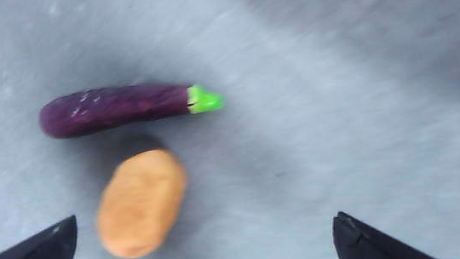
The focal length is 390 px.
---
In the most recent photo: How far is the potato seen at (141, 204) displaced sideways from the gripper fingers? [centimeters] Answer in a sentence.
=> The horizontal offset in the image from the tool tip to the potato seen at (141, 204) is 5 cm to the left.
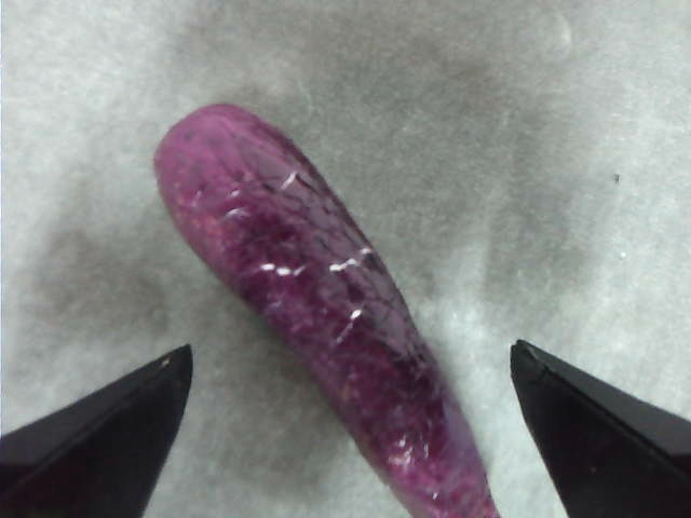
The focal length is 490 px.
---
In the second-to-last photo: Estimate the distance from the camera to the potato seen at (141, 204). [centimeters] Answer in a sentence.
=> From the lens, the potato seen at (141, 204) is about 30 cm away.
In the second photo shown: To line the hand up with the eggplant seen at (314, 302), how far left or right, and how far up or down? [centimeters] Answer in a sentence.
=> Getting the TCP in line with the eggplant seen at (314, 302) takes 1 cm to the left and 2 cm up.
